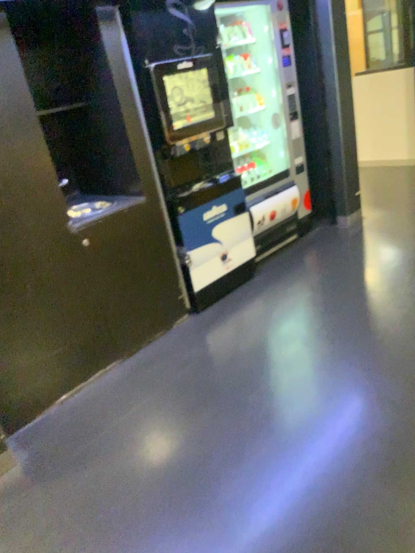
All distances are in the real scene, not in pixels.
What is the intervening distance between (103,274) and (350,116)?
250cm

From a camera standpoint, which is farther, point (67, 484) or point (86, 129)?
point (86, 129)

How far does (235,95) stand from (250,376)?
2181 mm

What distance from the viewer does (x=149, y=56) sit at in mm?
2520

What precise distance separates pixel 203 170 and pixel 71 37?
3.85ft

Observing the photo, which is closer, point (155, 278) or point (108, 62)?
point (108, 62)

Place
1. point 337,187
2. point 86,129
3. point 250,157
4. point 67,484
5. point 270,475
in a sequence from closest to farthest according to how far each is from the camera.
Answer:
point 270,475 → point 67,484 → point 86,129 → point 250,157 → point 337,187

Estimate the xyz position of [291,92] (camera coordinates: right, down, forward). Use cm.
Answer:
(69, -145, 380)

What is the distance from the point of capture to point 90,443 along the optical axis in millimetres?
2088

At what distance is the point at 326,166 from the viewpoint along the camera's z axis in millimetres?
3918

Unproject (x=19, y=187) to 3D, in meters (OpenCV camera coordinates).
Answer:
(-0.86, -0.38, 2.14)

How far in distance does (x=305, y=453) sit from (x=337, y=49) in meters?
3.08

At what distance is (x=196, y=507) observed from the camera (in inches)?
65.5

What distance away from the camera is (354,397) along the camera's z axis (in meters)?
2.03

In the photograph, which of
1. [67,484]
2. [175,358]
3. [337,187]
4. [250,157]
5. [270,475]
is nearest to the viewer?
[270,475]

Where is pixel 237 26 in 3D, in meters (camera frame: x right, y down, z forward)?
(0.23, -1.76, 3.35)

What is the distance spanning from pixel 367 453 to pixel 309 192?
107 inches

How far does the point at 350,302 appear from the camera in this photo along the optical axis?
2795 millimetres

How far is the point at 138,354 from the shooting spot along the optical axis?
8.95 ft

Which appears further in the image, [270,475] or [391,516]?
[270,475]

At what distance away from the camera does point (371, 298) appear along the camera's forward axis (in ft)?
9.13

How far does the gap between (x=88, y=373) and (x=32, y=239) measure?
806 millimetres

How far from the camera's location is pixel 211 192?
10.1 ft
